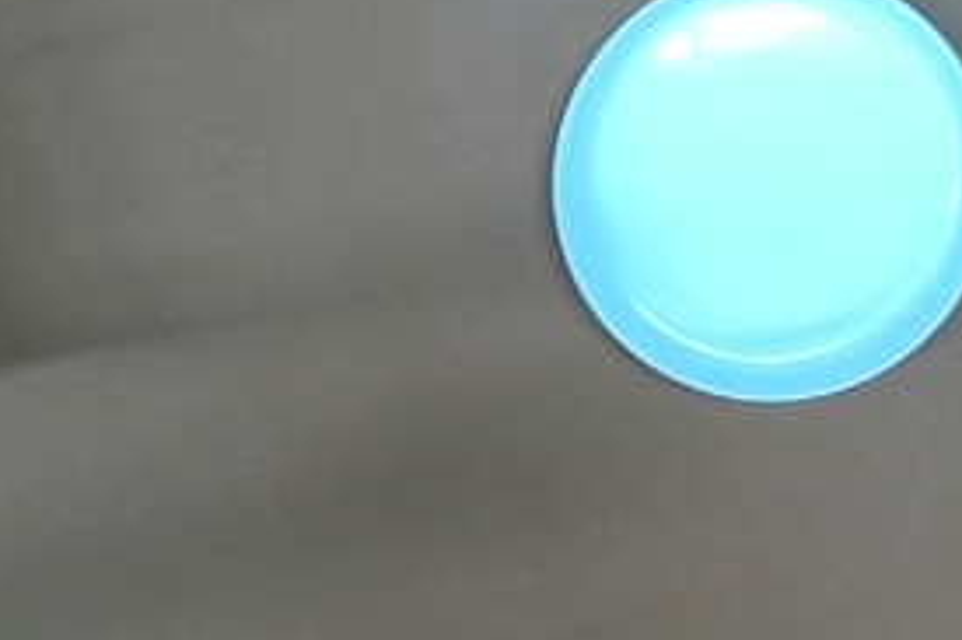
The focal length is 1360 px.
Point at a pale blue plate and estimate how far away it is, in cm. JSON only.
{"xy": [778, 159], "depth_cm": 58.3}
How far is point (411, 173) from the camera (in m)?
0.59
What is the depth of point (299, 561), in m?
0.61
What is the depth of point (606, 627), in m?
0.62
